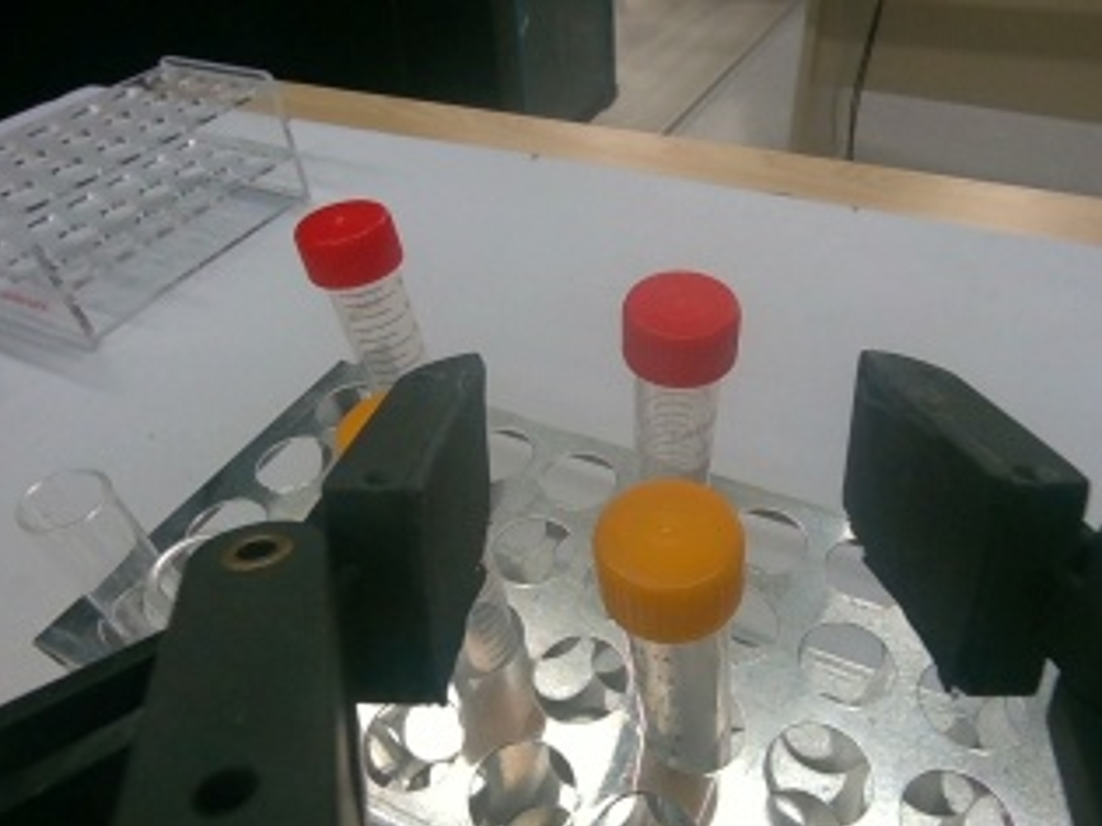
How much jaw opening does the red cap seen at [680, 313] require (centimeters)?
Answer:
1.9 cm
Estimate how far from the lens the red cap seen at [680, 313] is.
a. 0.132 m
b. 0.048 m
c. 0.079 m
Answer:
a. 0.132 m
